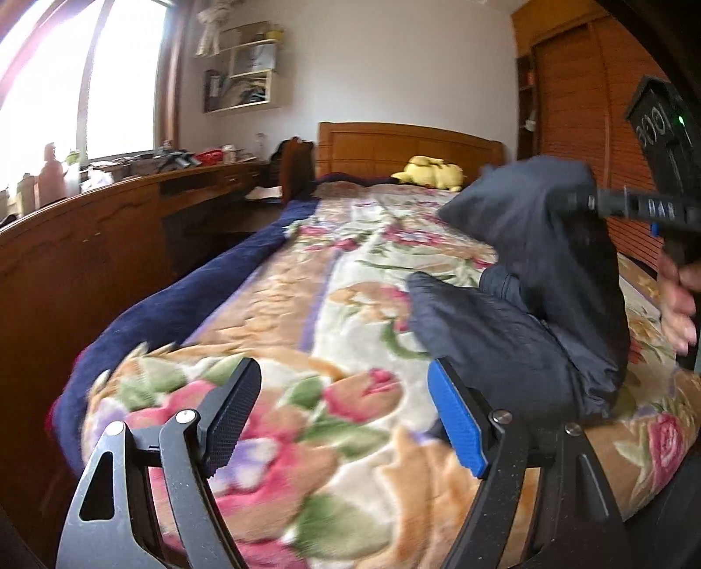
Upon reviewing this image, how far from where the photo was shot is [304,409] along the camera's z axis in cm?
23.2

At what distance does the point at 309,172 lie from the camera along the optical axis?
1.530 meters

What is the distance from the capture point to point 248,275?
1.647 feet

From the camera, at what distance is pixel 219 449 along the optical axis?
6.5cm

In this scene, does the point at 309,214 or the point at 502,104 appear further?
the point at 502,104

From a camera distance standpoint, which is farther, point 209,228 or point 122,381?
point 209,228

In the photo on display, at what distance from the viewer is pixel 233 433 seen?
0.253ft

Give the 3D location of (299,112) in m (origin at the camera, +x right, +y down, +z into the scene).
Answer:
(-0.318, -1.330, 1.652)

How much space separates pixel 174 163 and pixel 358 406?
146.7 cm

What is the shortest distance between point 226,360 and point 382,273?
340 millimetres

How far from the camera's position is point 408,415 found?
22.2 cm

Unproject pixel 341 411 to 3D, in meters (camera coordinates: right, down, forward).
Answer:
(-0.001, 0.107, 0.230)

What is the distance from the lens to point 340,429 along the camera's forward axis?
0.211 m

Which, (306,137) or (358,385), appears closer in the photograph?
(358,385)

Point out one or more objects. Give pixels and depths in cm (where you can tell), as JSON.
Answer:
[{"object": "wooden headboard", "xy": [408, 149], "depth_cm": 168.6}, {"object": "floral bedspread", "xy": [333, 307], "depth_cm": 41.3}, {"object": "wooden wardrobe", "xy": [583, 105]}, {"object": "yellow plush toy", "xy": [432, 173], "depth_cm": 155.2}, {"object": "dark navy garment", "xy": [539, 289]}]

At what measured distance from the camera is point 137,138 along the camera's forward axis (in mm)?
1031

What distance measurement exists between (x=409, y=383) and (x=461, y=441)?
20.4 cm

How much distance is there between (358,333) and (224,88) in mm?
2072
